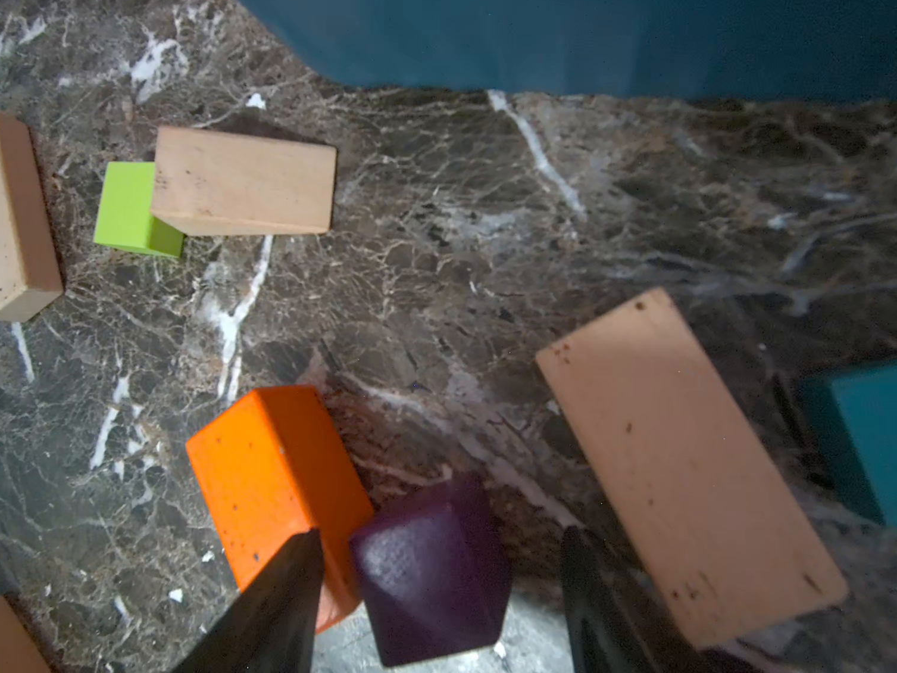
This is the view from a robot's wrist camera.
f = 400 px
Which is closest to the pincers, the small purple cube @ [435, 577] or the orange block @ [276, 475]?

the small purple cube

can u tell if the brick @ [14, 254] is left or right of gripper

left

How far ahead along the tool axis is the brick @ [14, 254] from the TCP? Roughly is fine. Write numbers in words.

one hundred millimetres

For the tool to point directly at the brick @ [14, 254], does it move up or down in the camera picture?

up

